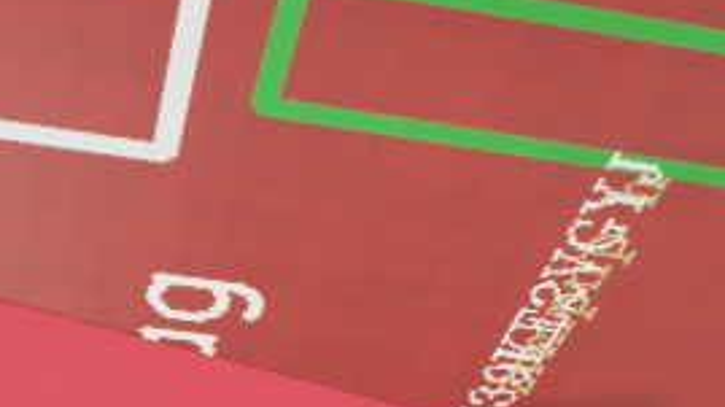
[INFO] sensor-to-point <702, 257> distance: 160 mm
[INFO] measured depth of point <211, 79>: 132 mm
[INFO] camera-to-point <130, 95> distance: 133 mm
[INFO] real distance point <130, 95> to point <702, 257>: 81 mm
